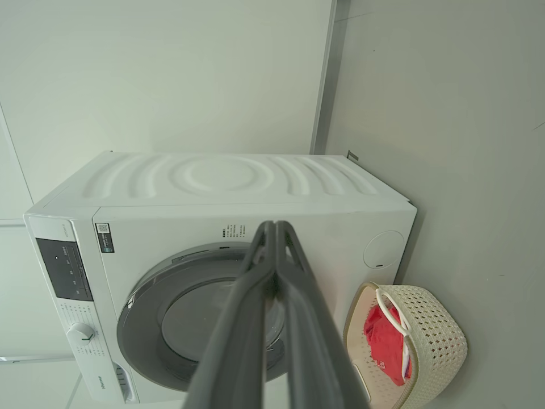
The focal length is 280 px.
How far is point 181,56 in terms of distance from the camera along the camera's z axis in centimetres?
69.3

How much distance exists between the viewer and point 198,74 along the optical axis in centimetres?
71.8

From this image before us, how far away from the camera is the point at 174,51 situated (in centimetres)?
68.6

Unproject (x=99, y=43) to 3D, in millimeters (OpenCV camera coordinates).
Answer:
(-394, -367, 645)

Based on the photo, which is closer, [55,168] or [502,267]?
[502,267]

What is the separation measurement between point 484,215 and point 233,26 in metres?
0.66

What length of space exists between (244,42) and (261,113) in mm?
170

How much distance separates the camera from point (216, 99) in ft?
2.46

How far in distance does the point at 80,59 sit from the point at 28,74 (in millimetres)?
139

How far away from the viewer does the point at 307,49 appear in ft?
2.46

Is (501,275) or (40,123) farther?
(40,123)

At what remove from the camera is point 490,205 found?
32.9 cm

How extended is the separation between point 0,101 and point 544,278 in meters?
1.07

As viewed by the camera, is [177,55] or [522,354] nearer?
[522,354]

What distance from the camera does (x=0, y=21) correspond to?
2.009 feet

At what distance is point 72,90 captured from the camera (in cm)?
67.5

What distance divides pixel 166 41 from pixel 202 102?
0.498 feet

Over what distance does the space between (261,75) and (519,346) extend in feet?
2.41

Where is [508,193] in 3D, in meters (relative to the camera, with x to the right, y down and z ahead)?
(0.257, -0.012, 0.308)

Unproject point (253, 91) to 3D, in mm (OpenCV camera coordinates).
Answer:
(-52, -296, 763)

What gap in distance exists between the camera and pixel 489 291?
1.071 ft
